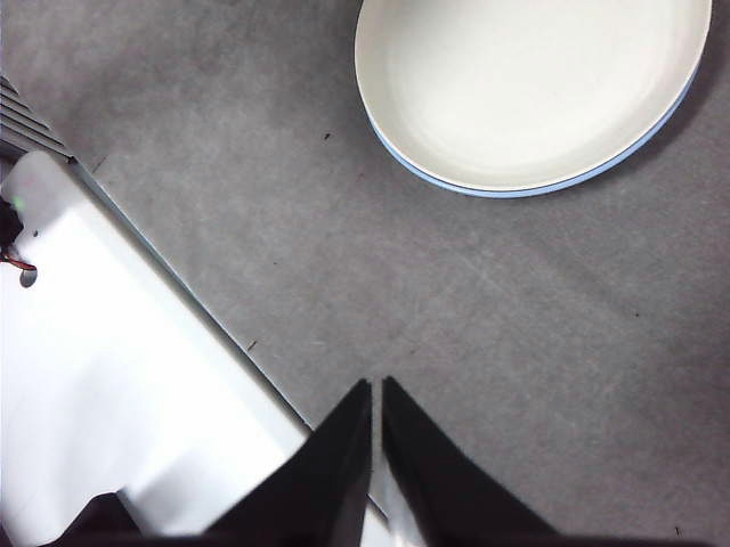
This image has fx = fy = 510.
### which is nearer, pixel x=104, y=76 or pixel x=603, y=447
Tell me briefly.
Of pixel x=104, y=76 and pixel x=603, y=447, the one in front from the camera's view is pixel x=603, y=447.

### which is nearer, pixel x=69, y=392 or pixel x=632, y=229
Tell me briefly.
Of pixel x=69, y=392 and pixel x=632, y=229, the one in front from the camera's view is pixel x=632, y=229.

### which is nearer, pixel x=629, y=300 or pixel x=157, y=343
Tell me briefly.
Of pixel x=629, y=300 and pixel x=157, y=343, the one in front from the camera's view is pixel x=629, y=300.

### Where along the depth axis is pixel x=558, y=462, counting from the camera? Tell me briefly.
Pixel x=558, y=462 appears at a camera distance of 27.9 cm.

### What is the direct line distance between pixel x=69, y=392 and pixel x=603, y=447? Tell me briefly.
distance from pixel x=69, y=392 to pixel x=603, y=447 is roughly 37.4 cm

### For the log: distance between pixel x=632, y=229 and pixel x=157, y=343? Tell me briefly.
A straight line from pixel x=632, y=229 to pixel x=157, y=343 would be 32.4 cm long.

